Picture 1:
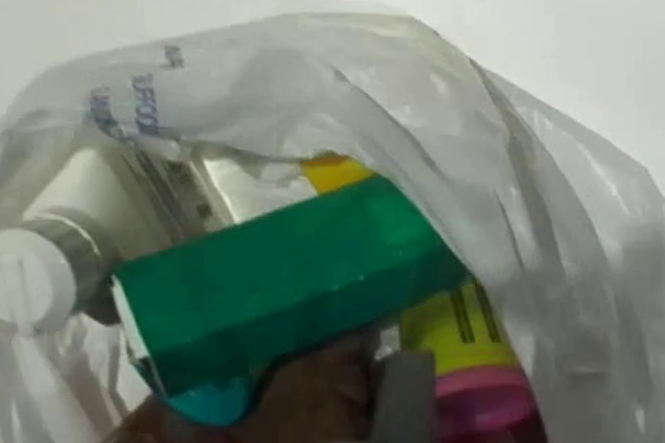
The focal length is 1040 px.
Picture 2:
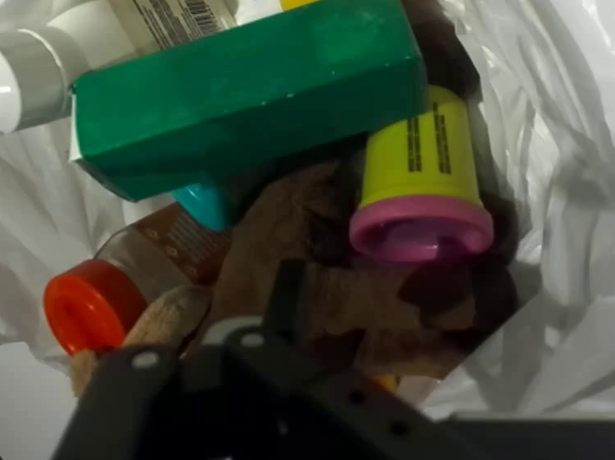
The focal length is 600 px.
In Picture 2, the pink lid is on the right.
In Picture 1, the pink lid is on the right.
